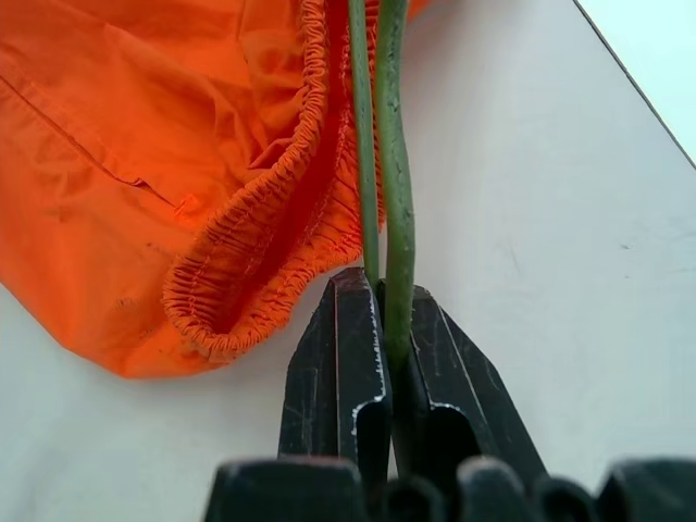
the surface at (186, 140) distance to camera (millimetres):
152
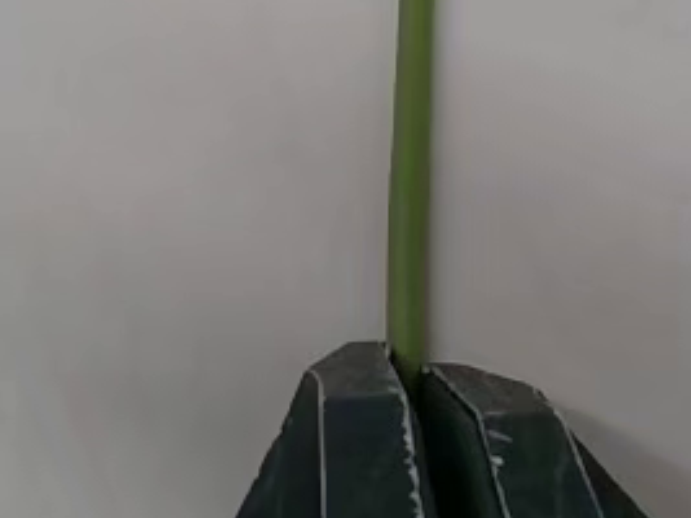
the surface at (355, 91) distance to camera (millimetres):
115
